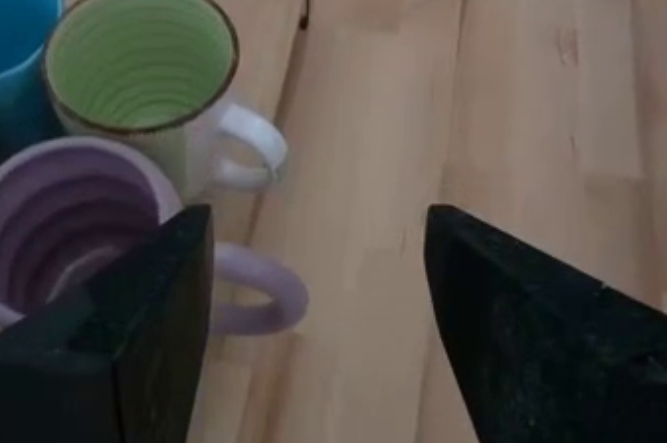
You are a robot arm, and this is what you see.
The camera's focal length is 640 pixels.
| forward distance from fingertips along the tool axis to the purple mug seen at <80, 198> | 156 mm. |
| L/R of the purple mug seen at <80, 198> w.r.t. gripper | Left. |
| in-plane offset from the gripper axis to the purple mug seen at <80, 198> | Left: 94 mm, then down: 69 mm. |
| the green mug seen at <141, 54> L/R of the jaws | Left. |
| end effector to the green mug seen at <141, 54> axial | 217 mm. |
